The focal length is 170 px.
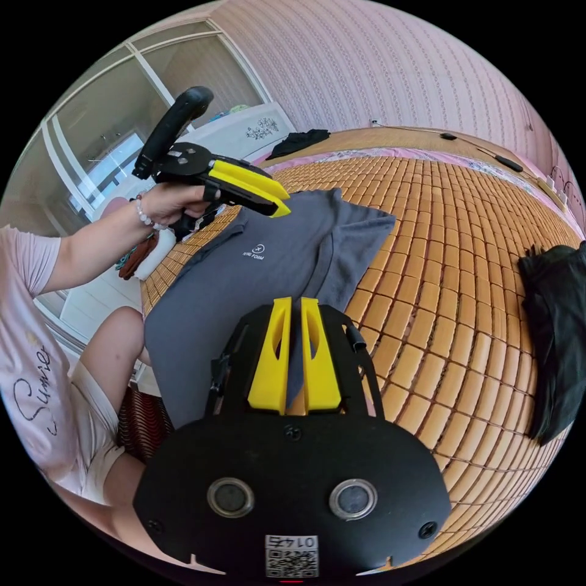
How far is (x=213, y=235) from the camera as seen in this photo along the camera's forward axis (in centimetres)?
50.4

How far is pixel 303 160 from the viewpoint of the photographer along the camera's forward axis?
2.258ft

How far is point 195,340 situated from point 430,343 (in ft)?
1.048

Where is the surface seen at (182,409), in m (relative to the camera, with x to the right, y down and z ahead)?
(-0.164, 0.165, 0.192)

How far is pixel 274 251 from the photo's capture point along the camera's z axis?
0.990ft

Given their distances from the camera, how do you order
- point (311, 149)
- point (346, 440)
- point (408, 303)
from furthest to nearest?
point (311, 149), point (408, 303), point (346, 440)

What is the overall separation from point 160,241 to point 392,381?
2.985 feet

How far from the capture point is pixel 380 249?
8.53 inches

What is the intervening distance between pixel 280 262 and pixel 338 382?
0.236 metres

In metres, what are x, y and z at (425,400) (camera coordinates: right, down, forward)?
(0.115, 0.088, 0.105)

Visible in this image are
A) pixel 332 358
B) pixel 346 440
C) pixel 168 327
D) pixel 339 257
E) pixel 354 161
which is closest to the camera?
pixel 346 440

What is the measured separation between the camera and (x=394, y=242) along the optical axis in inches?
8.47

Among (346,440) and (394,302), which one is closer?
(346,440)

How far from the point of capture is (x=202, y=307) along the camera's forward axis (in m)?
0.292

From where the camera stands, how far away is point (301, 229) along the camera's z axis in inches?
12.29

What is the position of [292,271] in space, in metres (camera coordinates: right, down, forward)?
(0.001, -0.042, 0.254)

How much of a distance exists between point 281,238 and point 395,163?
1.430ft

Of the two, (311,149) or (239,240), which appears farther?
(311,149)

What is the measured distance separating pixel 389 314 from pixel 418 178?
37.5 centimetres

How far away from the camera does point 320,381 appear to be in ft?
0.215

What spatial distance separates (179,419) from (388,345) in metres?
0.298

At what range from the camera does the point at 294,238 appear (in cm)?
30.2
